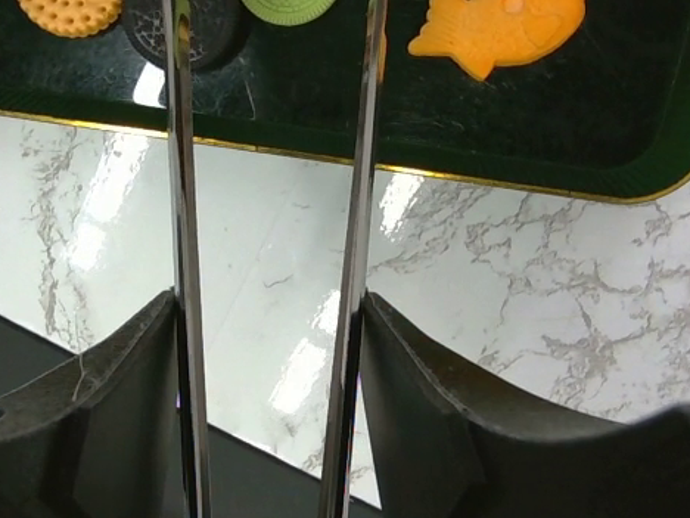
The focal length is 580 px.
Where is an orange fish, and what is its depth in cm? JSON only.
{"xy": [500, 15], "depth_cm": 20.8}
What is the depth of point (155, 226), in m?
0.258
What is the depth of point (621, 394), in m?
0.255
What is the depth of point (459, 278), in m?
0.250
